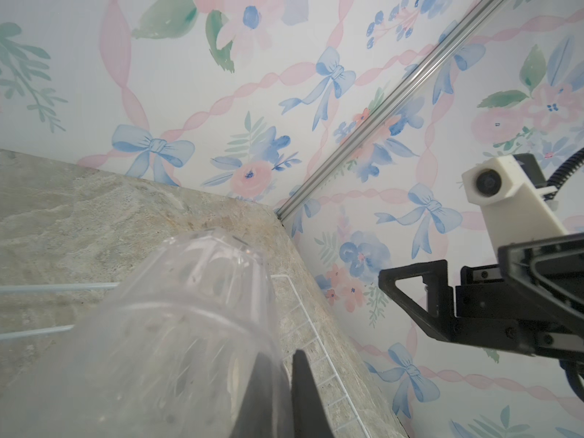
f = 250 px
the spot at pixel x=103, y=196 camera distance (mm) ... 376
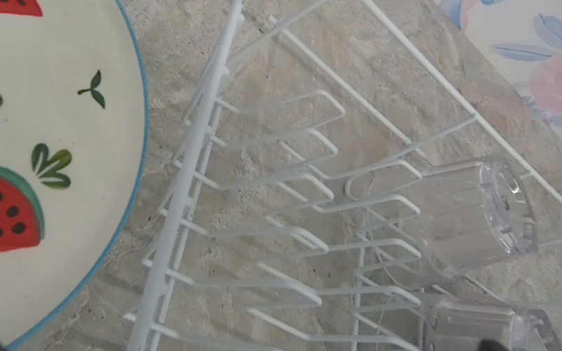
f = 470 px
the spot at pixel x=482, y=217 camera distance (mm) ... 323
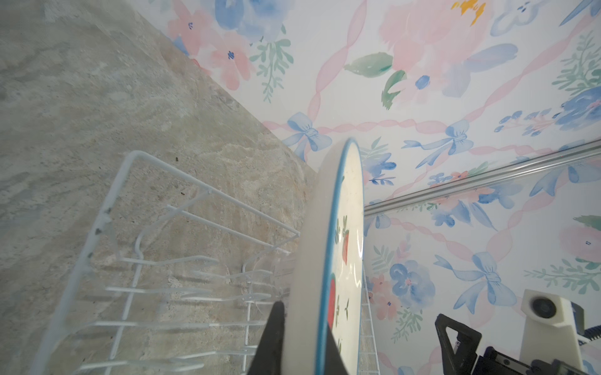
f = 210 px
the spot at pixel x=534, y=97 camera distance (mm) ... 471
